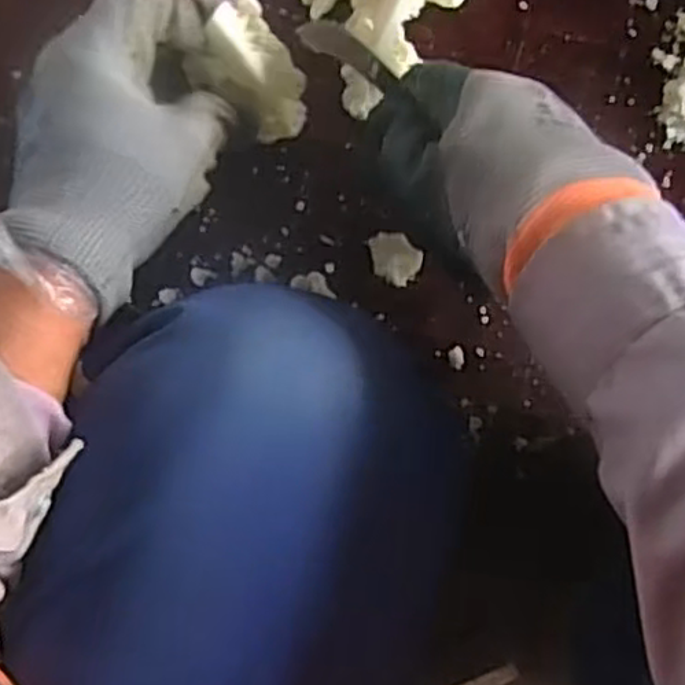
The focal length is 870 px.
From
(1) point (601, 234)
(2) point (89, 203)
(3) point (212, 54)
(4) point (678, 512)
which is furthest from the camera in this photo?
(3) point (212, 54)

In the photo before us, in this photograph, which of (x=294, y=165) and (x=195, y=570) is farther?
(x=294, y=165)

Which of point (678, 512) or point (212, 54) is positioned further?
point (212, 54)

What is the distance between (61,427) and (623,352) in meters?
0.202

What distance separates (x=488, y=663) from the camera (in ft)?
2.315

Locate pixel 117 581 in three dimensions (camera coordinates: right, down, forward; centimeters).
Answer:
(-7.6, 8.1, 30.2)

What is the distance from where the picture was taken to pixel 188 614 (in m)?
0.295

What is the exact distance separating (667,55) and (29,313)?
301 mm

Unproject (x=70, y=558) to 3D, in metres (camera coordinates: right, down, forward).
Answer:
(-0.096, 0.076, 0.316)

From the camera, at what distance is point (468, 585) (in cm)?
71.7

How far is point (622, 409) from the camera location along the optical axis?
0.276 m

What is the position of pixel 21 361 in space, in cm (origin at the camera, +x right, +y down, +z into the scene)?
(-11.5, 0.7, 31.8)

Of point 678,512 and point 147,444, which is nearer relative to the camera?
point 678,512

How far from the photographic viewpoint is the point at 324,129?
0.412 meters

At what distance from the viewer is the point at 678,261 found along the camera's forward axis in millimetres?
282

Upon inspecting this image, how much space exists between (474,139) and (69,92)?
0.154 m

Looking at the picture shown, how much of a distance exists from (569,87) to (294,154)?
134 mm

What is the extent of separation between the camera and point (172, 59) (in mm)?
390

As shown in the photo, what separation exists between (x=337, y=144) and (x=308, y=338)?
0.455 feet

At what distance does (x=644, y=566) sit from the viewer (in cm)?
26.9

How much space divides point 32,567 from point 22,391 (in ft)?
0.217

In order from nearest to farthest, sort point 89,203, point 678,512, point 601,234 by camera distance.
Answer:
point 678,512 → point 601,234 → point 89,203

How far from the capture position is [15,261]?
1.024 feet
